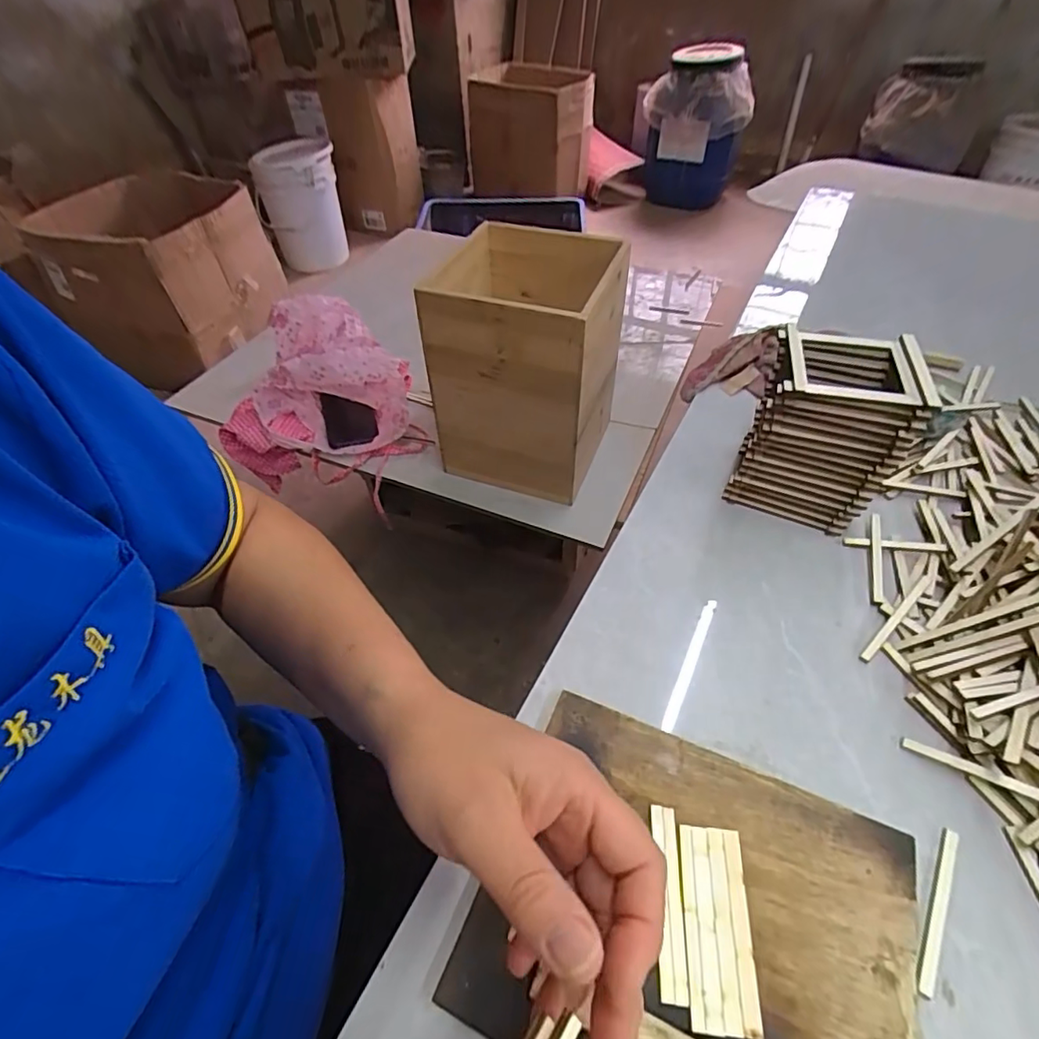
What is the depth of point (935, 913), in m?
0.268
